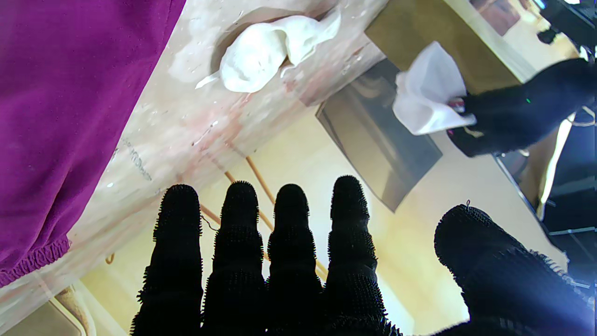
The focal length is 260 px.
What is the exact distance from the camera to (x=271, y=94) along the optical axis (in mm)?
358

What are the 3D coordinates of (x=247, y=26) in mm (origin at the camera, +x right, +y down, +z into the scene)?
(-36, -109, 192)

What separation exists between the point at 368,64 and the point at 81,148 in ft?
2.408

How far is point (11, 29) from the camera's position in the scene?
8.7 centimetres

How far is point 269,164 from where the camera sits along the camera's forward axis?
64.1 cm

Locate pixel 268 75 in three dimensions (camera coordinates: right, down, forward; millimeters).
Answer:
(-25, -91, 243)

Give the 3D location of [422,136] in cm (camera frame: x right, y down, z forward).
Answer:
(45.5, -12.5, 90.5)

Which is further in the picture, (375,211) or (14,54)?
(375,211)

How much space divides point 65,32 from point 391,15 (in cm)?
43.4

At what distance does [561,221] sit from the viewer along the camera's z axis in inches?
99.43

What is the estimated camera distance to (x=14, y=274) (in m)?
0.211

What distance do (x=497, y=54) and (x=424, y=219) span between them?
57.1 cm

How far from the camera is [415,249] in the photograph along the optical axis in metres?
0.754

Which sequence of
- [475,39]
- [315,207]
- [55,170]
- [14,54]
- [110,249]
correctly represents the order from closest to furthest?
[14,54], [55,170], [475,39], [110,249], [315,207]

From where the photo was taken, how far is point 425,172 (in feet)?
2.847

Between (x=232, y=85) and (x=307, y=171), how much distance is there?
1.572 feet

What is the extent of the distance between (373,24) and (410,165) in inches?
21.35

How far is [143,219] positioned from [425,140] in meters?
0.882

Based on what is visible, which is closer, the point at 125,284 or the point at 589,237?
the point at 125,284

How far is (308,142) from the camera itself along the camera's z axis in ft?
2.314

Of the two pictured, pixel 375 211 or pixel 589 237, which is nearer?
pixel 375 211

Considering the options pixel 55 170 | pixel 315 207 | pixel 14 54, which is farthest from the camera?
pixel 315 207

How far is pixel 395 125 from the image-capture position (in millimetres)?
859
